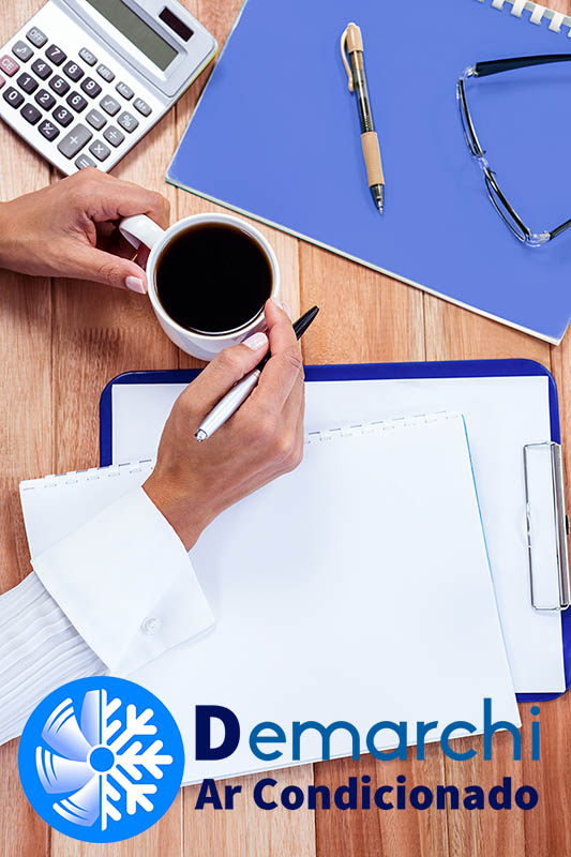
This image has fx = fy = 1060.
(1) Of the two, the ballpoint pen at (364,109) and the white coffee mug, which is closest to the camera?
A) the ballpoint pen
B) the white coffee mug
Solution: B) the white coffee mug
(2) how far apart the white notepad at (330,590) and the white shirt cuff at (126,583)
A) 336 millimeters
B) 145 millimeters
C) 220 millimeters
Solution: B) 145 millimeters
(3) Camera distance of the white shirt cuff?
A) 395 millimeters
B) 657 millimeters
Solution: B) 657 millimeters
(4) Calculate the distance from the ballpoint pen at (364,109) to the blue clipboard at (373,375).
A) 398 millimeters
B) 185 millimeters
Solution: B) 185 millimeters
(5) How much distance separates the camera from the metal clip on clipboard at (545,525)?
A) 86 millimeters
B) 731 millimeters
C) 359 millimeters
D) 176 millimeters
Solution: B) 731 millimeters
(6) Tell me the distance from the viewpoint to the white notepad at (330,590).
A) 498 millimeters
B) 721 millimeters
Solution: B) 721 millimeters
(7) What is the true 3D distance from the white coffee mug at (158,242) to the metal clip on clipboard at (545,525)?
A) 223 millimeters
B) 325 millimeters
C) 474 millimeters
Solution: B) 325 millimeters
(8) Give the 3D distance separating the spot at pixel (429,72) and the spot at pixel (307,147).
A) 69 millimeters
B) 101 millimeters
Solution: B) 101 millimeters
